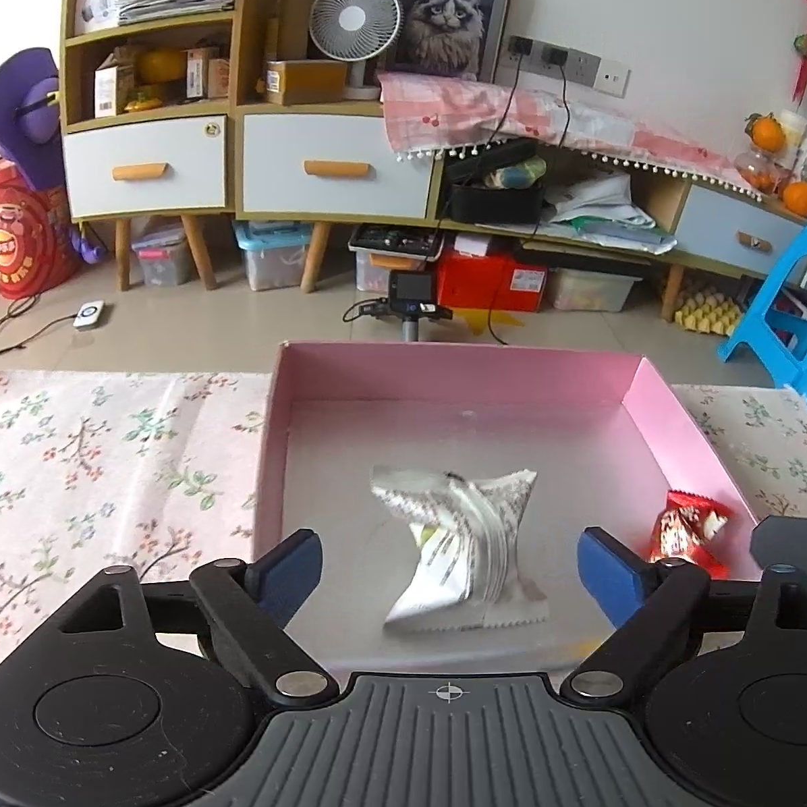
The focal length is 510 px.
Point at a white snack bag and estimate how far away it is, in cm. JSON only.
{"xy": [467, 581], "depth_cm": 19.4}
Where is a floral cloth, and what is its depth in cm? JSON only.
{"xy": [429, 115], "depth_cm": 79.7}
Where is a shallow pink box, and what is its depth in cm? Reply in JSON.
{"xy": [602, 428], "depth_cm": 34.5}
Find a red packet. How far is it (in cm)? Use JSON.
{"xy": [684, 532], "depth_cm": 23.9}
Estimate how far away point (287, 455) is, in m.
0.280
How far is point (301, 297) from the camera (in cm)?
103.3
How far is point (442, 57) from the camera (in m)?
0.922
